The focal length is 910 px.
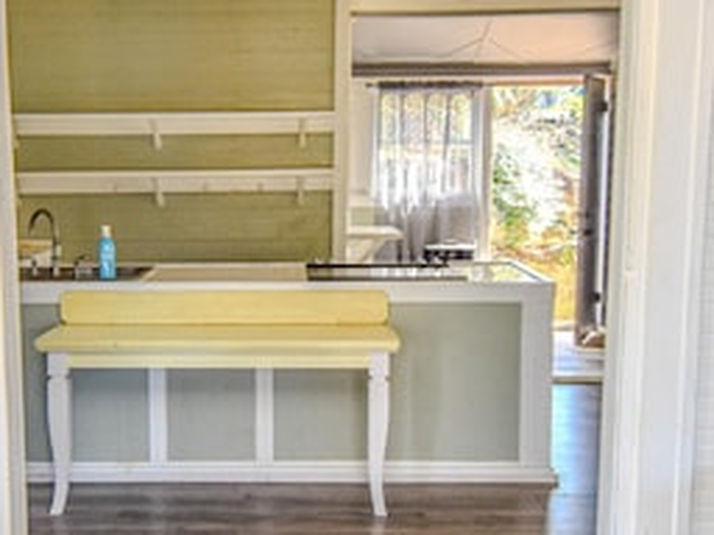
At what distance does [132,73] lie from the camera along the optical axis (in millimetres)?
5146

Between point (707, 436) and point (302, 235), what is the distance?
3.32 m

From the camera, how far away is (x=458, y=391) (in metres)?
3.96

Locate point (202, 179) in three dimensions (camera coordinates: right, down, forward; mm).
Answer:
(-894, -503, 5154)

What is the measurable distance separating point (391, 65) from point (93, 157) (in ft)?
10.8

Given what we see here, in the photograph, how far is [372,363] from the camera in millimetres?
3494

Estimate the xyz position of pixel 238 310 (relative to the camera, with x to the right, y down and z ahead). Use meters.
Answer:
(-0.48, 0.17, 3.65)

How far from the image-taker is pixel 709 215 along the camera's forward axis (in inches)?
83.7

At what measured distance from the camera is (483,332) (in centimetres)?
392

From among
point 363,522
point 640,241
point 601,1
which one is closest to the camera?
point 640,241

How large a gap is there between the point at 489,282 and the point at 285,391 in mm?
974

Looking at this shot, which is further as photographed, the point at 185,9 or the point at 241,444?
the point at 185,9

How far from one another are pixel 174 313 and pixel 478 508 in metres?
1.44

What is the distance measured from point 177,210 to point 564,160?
406 cm

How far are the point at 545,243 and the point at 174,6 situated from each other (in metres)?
4.24

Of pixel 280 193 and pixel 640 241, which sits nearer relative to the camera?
pixel 640 241

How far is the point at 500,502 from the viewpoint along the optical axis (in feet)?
12.4

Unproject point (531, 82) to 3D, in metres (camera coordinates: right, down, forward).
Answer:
(1.42, -1.54, 7.75)

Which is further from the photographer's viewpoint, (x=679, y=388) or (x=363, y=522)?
(x=363, y=522)

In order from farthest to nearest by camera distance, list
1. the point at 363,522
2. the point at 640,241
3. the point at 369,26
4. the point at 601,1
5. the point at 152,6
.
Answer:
the point at 369,26 → the point at 601,1 → the point at 152,6 → the point at 363,522 → the point at 640,241

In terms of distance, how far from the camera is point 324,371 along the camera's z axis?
12.7 feet

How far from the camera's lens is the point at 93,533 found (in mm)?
3357

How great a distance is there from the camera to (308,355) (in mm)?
3414
